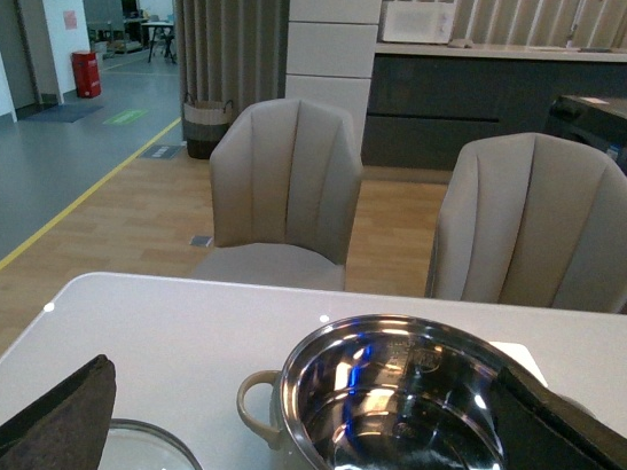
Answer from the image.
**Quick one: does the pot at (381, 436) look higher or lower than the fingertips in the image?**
lower

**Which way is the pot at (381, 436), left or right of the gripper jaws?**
right

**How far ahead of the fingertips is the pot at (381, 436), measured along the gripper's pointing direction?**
~9.7 inches

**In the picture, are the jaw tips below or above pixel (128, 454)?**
above

